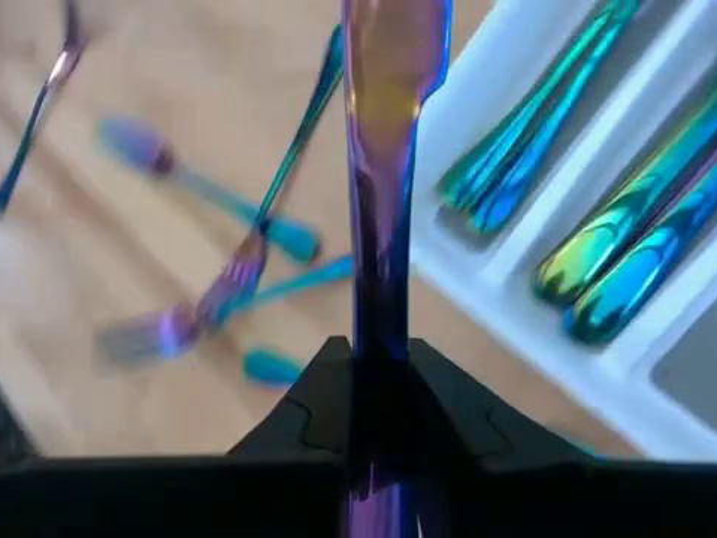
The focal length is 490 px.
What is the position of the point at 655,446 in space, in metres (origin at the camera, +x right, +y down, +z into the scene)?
(0.119, 0.071, 0.199)

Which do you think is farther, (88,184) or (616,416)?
(88,184)

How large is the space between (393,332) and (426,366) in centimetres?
1.1

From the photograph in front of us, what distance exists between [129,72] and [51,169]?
0.360ft

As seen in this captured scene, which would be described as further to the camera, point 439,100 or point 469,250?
point 469,250

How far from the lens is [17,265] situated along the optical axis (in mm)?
398

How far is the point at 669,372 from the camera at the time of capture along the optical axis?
0.663 ft

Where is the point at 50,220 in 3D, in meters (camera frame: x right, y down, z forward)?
(-0.256, -0.040, 0.385)

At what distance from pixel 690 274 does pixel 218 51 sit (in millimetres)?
303

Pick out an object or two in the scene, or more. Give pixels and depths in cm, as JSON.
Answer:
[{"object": "purple fork", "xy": [380, 195], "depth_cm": 8.0}]

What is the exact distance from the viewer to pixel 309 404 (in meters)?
0.072

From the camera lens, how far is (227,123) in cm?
31.8

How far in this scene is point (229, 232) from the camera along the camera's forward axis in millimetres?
307

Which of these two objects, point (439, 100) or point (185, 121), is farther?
point (185, 121)

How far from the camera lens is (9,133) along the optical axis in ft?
1.389

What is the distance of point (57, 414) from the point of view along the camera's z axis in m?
0.356

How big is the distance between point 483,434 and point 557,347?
163 mm

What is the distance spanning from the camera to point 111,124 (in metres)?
0.366
